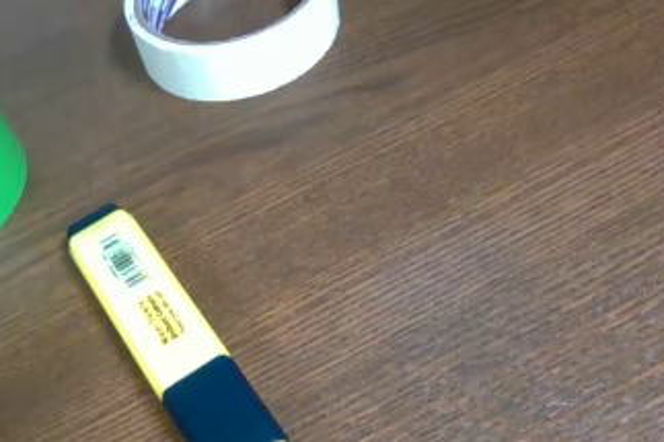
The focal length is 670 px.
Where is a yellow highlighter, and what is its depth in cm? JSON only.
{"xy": [233, 432], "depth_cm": 18.7}
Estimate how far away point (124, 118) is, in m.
0.286
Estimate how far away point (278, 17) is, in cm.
30.3
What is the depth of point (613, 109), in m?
0.240
